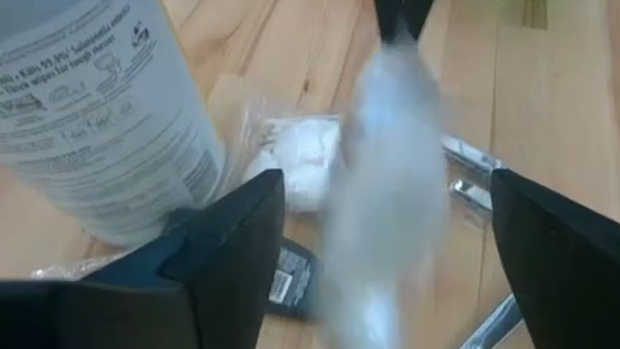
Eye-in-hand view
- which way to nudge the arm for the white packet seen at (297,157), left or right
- Left.
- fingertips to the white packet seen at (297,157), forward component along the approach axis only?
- 18.0 cm.
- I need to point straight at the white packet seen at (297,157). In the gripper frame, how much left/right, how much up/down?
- Left: 4.8 cm; down: 7.9 cm.
